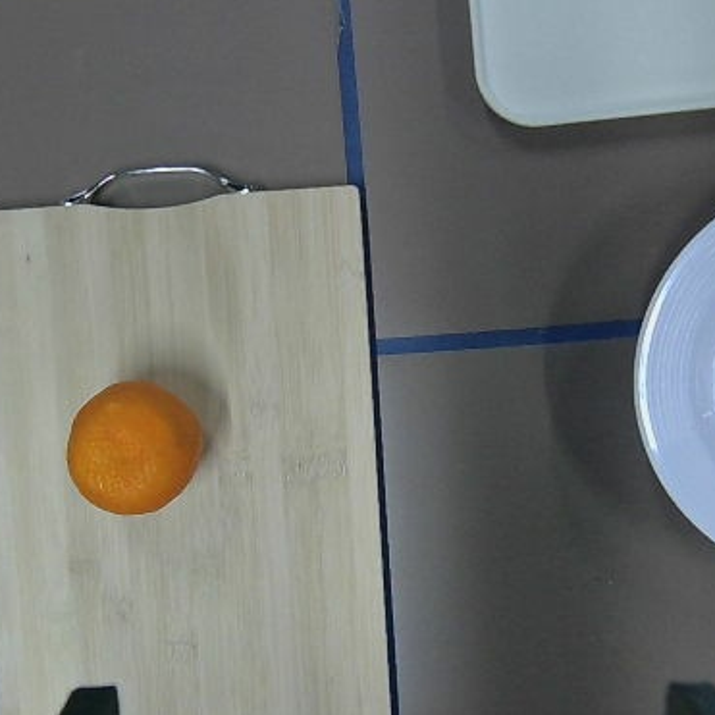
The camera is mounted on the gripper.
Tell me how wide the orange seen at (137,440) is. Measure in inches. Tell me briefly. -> Close to 2.7 in.
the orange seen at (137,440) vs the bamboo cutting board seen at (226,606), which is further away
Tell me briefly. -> The farther one is the bamboo cutting board.
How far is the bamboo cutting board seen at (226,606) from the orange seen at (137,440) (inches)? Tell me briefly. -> Close to 5.2 in.
